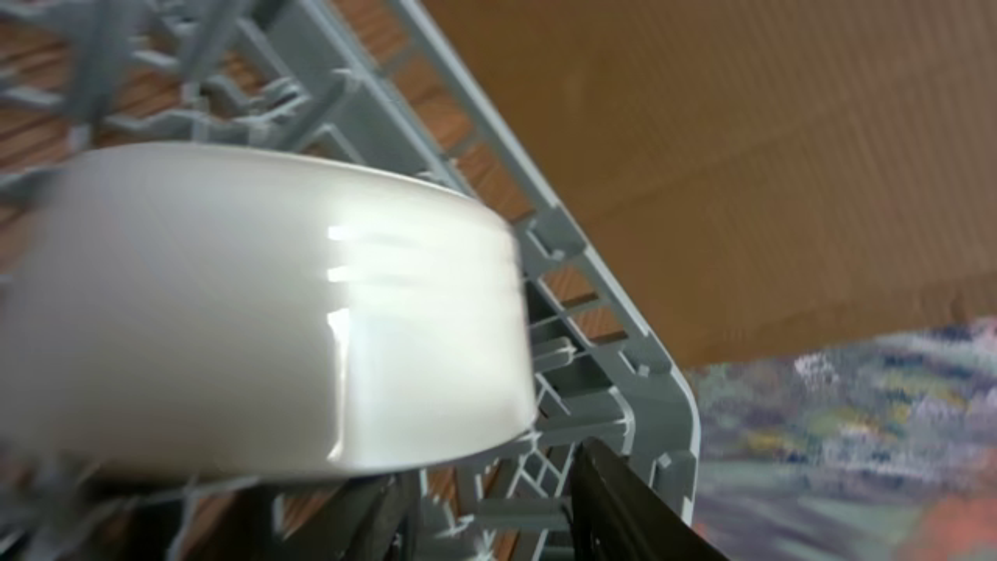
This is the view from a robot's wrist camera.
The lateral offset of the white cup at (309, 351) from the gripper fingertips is 0.027m to the left.
